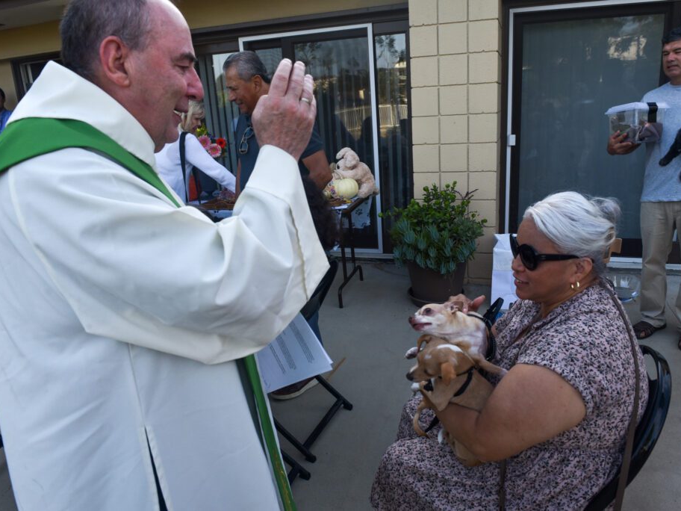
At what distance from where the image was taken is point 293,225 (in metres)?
1.00

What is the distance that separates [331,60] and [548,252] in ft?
14.8

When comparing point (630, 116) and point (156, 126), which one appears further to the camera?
point (630, 116)

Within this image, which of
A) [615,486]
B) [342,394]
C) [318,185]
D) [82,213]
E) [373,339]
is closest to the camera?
[82,213]

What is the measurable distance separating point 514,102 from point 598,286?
3.79 meters

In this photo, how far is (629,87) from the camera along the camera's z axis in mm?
4685

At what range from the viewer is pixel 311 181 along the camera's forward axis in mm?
2564

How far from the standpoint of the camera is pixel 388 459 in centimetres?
175

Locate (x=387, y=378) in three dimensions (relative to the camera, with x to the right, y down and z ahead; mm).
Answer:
(309, 811, 3387)

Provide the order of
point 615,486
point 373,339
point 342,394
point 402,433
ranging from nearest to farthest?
point 615,486 → point 402,433 → point 342,394 → point 373,339

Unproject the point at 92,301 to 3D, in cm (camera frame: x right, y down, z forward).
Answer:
(-43, 8, 90)

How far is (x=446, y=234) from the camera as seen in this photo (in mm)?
4142

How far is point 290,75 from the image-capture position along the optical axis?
3.43 feet

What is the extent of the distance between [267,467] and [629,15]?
4956 millimetres

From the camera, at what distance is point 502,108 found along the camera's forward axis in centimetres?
481

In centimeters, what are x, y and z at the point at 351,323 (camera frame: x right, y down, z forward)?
(9, 56, 427)

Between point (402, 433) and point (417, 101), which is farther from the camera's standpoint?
point (417, 101)

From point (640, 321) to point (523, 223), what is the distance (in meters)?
2.78

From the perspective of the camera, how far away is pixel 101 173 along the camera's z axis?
894 millimetres

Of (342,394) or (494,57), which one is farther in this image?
(494,57)

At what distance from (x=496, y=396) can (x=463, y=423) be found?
143mm

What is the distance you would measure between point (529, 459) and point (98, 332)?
1.17 metres

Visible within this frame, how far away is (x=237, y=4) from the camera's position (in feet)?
17.5
